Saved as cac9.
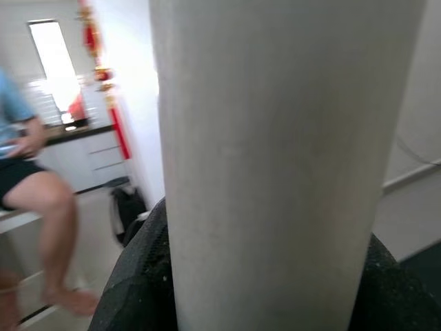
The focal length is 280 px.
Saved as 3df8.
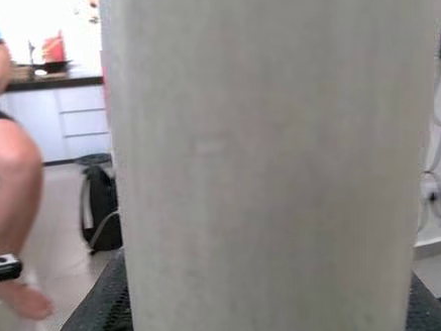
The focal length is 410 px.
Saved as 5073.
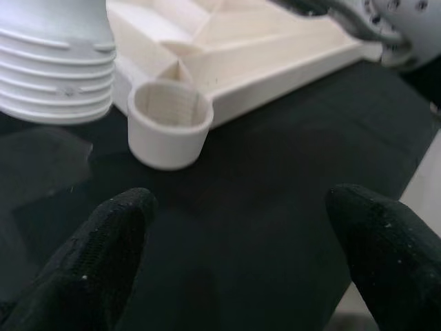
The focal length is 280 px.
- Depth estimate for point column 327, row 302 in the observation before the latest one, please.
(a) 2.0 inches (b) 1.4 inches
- (a)
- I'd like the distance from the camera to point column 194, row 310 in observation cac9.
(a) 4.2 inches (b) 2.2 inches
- (b)
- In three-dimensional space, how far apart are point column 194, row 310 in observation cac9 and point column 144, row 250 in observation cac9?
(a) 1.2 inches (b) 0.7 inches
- (b)
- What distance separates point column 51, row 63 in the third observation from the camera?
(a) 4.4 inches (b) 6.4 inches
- (a)
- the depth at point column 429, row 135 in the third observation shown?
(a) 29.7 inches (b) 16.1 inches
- (b)
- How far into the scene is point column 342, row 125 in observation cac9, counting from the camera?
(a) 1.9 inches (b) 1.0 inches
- (a)
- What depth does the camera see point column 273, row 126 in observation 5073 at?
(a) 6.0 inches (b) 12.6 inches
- (b)
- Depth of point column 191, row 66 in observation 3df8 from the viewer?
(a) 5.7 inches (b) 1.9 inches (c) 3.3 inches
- (b)
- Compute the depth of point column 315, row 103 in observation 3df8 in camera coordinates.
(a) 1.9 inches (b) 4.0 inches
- (a)
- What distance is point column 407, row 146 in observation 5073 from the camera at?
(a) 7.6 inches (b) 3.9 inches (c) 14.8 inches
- (c)
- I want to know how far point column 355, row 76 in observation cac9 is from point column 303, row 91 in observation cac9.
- 0.4 inches
